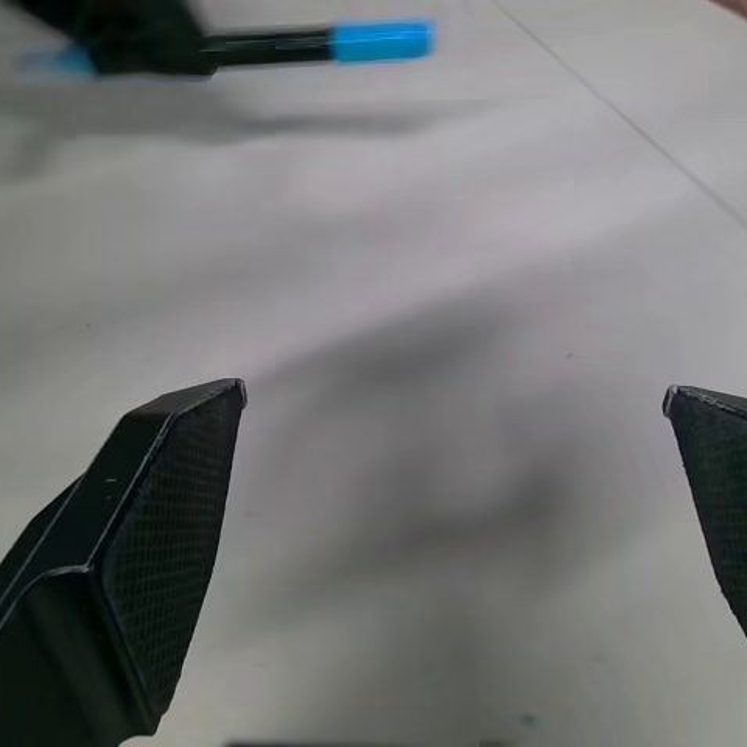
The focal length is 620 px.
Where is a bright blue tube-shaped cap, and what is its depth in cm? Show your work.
Location: (391, 39)
Endpoints: (330, 44), (433, 39)
Apparent size = sqrt((433 - 330)**2 + (44 - 39)**2) = 103 px
True size ~ 3.8 cm
Distance from the camera = focal length * true size / apparent size = 620 * 3.8 / 103 = 22.9 cm
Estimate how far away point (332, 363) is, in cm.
20.4
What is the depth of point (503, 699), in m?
0.15
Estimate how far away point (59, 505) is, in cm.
6.4
